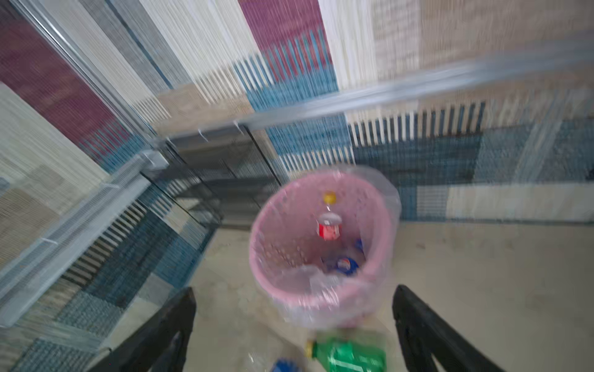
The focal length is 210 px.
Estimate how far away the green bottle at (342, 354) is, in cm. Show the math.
Physical size ≈ 15.8 cm
Edge pixels: (306, 354), (385, 354)
Apparent size = 385 − 306 = 79 px
Depth = focal length × physical size ÷ apparent size = 210 × 15.8 ÷ 79 = 42.0 cm
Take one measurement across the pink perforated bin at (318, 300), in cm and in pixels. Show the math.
Physical size ≈ 25.9 cm
Edge pixels: (252, 231), (391, 257)
Apparent size = √((391 − 252)² + (257 − 231)²) = 141 px
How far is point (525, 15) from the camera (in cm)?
27.8
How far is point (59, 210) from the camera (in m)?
0.52
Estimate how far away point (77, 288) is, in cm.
54.0
